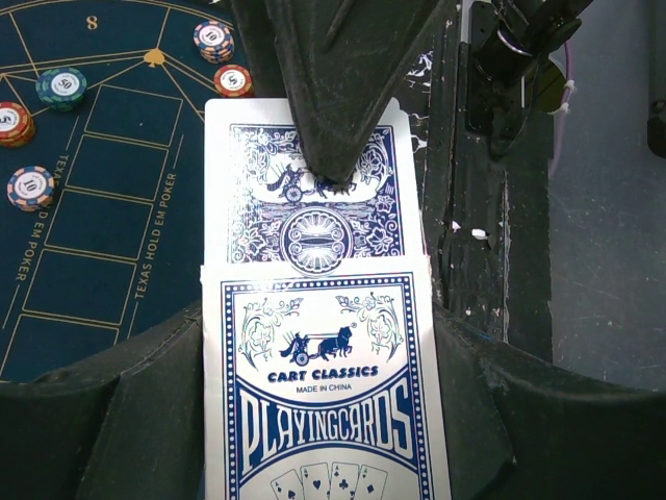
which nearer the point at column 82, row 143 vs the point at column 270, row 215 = point at column 270, row 215
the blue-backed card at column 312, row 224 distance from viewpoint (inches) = 4.8
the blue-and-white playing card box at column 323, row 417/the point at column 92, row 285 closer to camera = blue-and-white playing card box at column 323, row 417
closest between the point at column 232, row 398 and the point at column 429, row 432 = point at column 429, row 432
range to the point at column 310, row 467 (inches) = 4.1
